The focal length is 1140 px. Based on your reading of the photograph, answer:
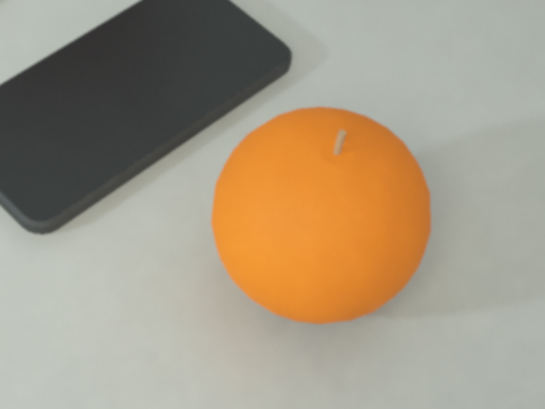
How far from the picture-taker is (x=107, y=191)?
455mm

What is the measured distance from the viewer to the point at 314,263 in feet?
1.26

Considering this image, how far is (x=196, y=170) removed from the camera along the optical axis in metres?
0.47

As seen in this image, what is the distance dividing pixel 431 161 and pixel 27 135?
16.9cm

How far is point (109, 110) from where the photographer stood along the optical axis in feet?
1.56

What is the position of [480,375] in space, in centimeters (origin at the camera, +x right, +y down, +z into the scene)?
(7.7, 6.4, 43.1)

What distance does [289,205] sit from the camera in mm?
383

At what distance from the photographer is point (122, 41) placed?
0.50 meters

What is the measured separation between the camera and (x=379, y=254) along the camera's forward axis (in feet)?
1.27

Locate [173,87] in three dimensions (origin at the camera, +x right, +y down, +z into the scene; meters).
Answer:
(-0.042, -0.050, 0.487)

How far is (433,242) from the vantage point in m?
0.47

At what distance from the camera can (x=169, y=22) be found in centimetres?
51.0

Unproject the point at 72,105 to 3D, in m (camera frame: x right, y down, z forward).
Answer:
(-0.084, -0.041, 0.475)
